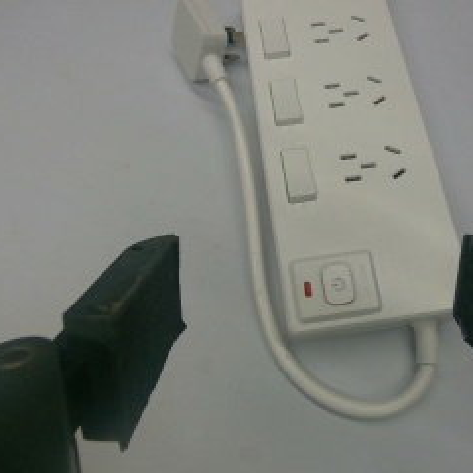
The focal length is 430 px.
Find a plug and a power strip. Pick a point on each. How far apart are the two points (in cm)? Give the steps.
Plug: at (200, 34), depth ≈ 23.3 cm
Power strip: at (361, 227), depth ≈ 20.2 cm
Gap across the image ≈ 13.4 cm
Depth gap = 23.3 − 20.2 = 3.1 cm
Distance = √(gap across the image² + depth gap²) = √(13.4² + 3.1²) = 13.8 cm
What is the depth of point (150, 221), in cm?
23.2
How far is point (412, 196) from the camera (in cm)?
20.7
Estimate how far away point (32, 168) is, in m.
0.245
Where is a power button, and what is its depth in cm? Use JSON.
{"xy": [339, 288], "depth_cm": 19.0}
